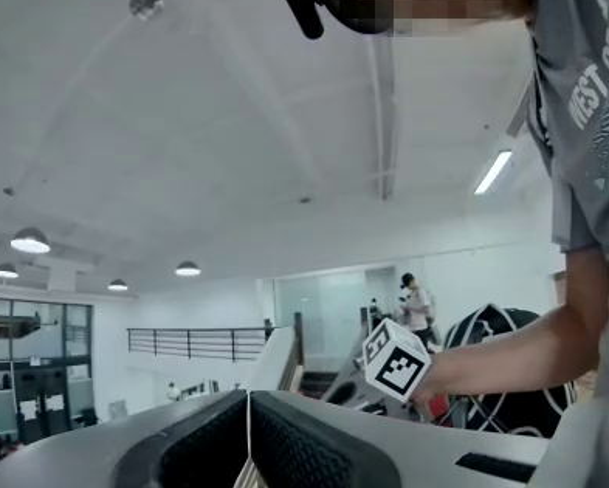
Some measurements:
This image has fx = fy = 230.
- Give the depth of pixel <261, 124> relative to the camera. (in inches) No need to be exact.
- 121 in.
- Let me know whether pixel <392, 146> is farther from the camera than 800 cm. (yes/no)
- No.
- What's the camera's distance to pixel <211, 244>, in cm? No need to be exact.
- 619 cm.
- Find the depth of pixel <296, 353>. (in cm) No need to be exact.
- 465 cm.
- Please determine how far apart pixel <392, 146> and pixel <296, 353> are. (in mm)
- 4191 mm.
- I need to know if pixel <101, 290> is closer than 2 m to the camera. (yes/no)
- No.
